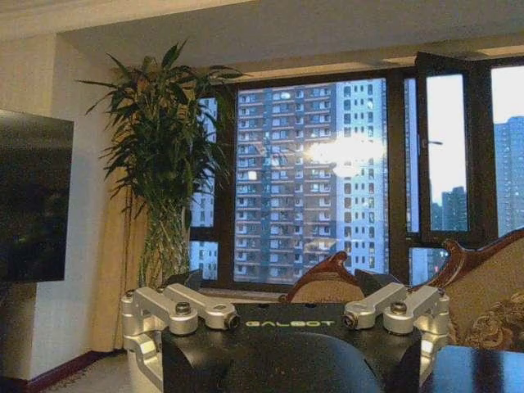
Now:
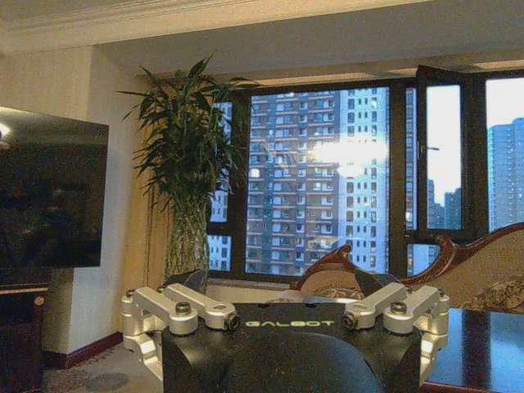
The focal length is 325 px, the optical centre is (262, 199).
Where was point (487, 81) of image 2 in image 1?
[492, 69]
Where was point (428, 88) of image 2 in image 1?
[428, 78]
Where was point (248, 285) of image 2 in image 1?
[236, 295]
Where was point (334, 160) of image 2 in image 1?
[331, 160]
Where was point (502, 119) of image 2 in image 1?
[511, 110]
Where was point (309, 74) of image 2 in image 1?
[298, 66]
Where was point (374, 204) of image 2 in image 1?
[372, 204]
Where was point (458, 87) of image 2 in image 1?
[460, 76]
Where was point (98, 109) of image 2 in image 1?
[65, 104]
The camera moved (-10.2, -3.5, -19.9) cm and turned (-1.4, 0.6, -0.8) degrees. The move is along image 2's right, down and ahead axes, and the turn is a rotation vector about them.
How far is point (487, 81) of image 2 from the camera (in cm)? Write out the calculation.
Match in image 1: (492, 69)
Lens distortion: small
With the camera's turn undone = (492, 69) rotated by (1.4, -0.6, 0.8) degrees = (491, 64)
Parallax in y = 64 - 81 = -17 px
Pixels from centre = 64 - 199 = -135 px
Depth = (focal length * move down - pixels from centre * move ahead) / parallax = (325 * (-3.5) - (-135) * (-19.9)) / (-17) = (-1137.5 - 2686.5) / (-17) = -3824 / (-17) = 224.9 cm
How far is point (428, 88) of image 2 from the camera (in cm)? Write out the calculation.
Match in image 1: (428, 78)
Lens distortion: small
With the camera's turn undone = (428, 78) rotated by (1.4, -0.6, 0.8) degrees = (427, 72)
Parallax in y = 72 - 88 = -16 px
Pixels from centre = 72 - 199 = -127 px
Depth = (focal length * move down - pixels from centre * move ahead) / parallax = (325 * (-3.5) - (-127) * (-19.9)) / (-16) = (-1137.5 - 2527.3) / (-16) = -3664.8 / (-16) = 229.1 cm
